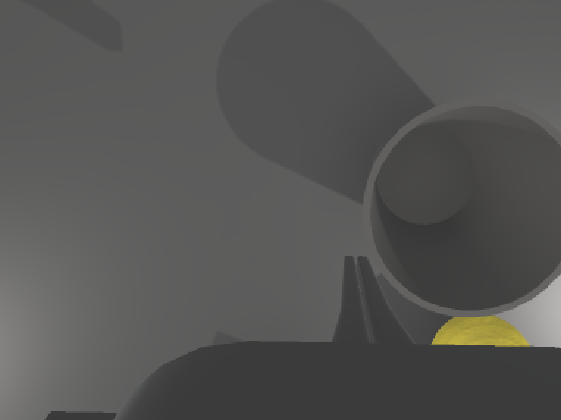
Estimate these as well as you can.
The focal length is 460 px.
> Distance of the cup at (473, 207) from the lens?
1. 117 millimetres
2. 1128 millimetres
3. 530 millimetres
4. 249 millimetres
4
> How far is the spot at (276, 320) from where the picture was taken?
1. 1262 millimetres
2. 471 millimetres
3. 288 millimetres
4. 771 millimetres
3
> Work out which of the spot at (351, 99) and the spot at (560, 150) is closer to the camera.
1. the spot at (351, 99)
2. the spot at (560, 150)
2
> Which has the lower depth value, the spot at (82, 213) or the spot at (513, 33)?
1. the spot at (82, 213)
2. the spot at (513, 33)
2
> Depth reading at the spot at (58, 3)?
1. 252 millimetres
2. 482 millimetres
1
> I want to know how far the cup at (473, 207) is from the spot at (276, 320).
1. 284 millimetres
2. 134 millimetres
2
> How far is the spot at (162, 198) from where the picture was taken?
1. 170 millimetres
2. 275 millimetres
2
